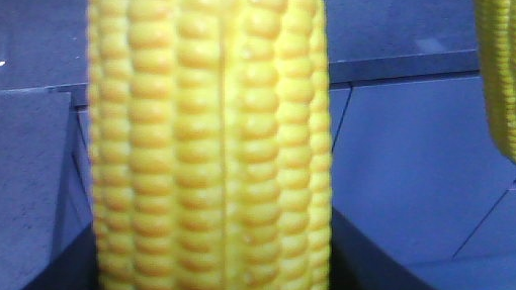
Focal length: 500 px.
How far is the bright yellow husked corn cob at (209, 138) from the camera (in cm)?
9.3
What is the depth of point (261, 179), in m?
0.087
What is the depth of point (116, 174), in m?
0.089
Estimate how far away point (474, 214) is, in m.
1.237
